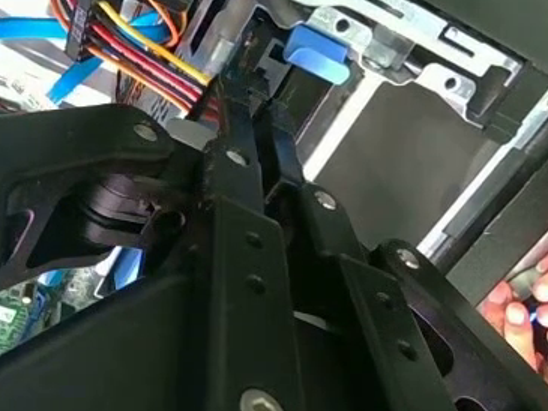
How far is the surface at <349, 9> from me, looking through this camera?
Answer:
15 cm or so.
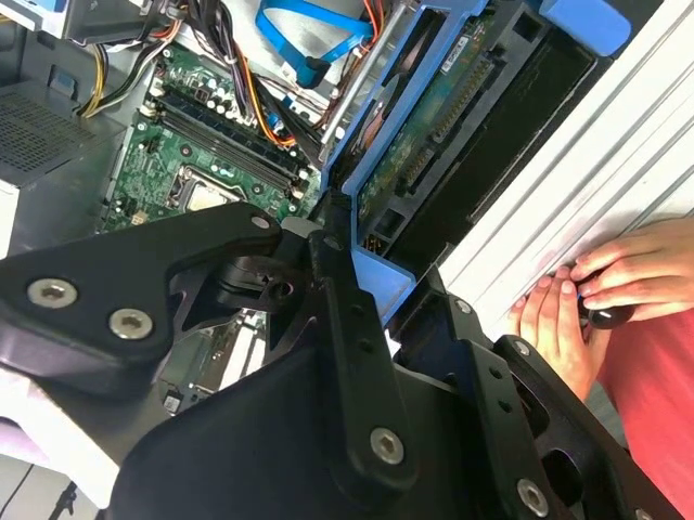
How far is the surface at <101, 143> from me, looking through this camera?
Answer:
37 cm or so.
